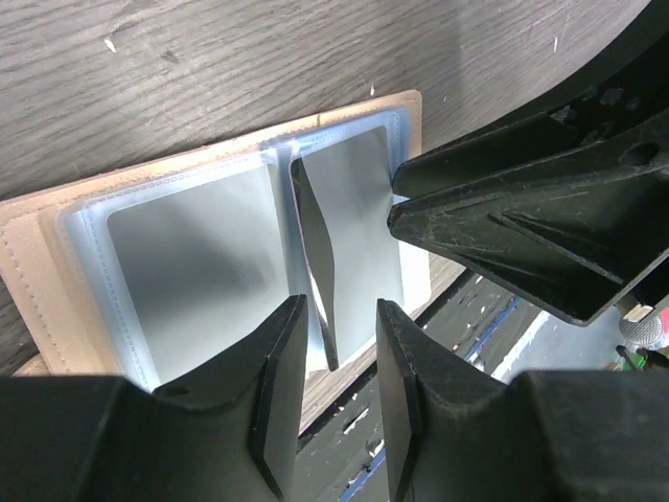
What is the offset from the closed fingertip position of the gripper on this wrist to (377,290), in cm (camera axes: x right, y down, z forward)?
(1.9, -0.1, 5.9)

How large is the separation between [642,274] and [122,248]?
159mm

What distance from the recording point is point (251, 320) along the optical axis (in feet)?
0.54

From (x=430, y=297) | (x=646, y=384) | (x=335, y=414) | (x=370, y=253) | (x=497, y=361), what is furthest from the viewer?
(x=497, y=361)

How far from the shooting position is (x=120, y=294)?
0.13 meters

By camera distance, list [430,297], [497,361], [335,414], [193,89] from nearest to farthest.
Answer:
[193,89], [335,414], [430,297], [497,361]

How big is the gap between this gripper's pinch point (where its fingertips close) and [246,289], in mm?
33

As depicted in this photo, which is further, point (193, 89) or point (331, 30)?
point (331, 30)

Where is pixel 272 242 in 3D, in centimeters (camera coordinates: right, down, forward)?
(-2.1, -0.3, 15.8)

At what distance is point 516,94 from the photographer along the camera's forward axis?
25.0 centimetres

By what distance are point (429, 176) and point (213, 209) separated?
0.09 meters

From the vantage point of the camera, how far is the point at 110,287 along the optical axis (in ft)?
0.42

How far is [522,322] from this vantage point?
355 millimetres

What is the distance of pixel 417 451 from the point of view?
6.3 cm

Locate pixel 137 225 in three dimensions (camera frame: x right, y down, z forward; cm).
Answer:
(-5.4, -0.7, 12.6)

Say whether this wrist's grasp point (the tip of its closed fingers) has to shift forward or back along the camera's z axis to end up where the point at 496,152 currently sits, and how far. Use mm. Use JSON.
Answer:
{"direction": "forward", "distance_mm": 22}

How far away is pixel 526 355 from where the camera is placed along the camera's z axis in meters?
0.38

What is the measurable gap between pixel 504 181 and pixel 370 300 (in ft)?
0.28

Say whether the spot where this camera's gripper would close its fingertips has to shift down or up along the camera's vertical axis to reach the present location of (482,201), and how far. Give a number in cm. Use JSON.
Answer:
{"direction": "up", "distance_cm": 3.5}

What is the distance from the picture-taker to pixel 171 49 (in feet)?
0.40

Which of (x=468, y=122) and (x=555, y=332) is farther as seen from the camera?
(x=555, y=332)

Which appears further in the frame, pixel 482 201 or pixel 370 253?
pixel 370 253

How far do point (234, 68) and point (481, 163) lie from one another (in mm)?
98

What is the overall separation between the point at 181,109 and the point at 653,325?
65.1 cm

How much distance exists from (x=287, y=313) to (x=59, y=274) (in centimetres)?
6.0

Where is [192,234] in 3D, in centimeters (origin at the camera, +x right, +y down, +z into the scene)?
(-4.3, -0.5, 13.8)

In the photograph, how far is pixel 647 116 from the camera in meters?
0.15
